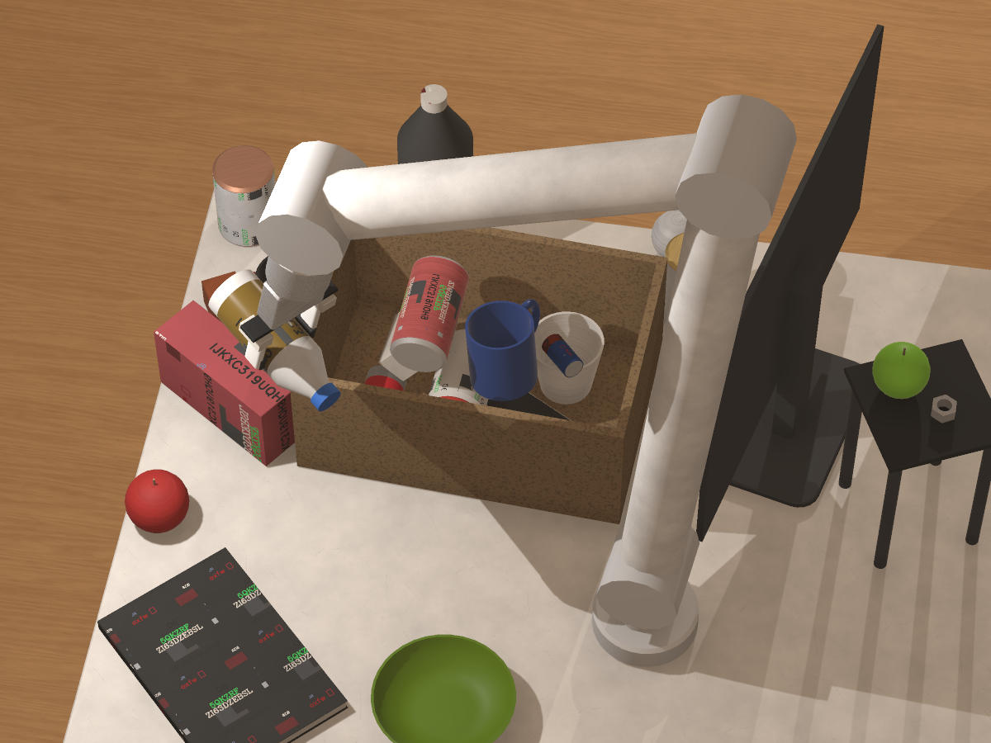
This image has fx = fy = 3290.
(1) how far away is the point at 467,352 from the camera in this shot
Use meters. Use a full sentence.
Solution: Relative to the camera, the point at 467,352 sits at a depth of 3.81m.
(2) Could you tell me how far apart the book @ 221,659 and the battery @ 562,355 really are? Use meters. Use a full sentence.
Solution: A straight line from the book @ 221,659 to the battery @ 562,355 would be 0.52m long.
(3) Please determine how far apart the bowl @ 443,692 and the bottle @ 286,347 are. Use meters. Use a full sentence.
Solution: The 3D distance between the bowl @ 443,692 and the bottle @ 286,347 comes to 0.45m.
(4) Estimate the distance between the camera and the bottle @ 286,347. Use meters. Use a full sentence.
Solution: The bottle @ 286,347 lies at roughly 3.43m from the camera.
